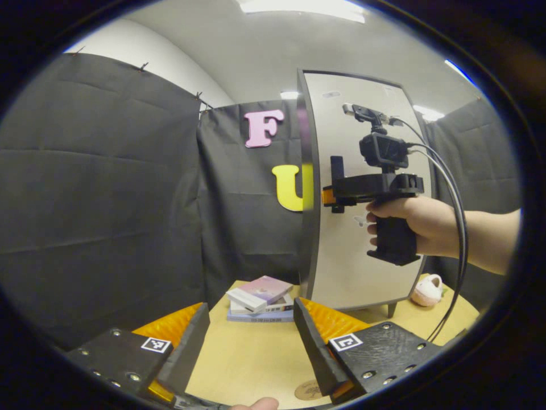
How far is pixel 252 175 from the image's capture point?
3.787 ft

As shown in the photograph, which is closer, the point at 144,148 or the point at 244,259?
the point at 144,148

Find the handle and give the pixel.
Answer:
(336, 176)

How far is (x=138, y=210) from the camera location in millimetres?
700

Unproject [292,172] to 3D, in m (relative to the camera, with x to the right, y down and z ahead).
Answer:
(0.124, -0.234, 1.134)

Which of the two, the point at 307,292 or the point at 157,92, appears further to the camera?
the point at 157,92

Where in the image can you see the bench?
(257, 358)

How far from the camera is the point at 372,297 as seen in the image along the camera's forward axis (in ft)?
1.545

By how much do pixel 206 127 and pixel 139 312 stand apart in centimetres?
143.9

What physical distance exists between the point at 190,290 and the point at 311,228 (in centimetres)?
93.1

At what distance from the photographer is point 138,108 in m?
0.643

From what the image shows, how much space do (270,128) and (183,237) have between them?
1.010 meters

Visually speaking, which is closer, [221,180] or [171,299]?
[171,299]

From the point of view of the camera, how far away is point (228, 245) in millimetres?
1114

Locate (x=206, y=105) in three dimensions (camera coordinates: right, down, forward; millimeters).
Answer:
(-540, -998, 1295)

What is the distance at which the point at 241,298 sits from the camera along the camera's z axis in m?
0.628

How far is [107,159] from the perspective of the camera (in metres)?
0.523

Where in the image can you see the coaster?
[306, 391]

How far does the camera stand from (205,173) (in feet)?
3.764

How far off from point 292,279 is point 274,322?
1.709 feet
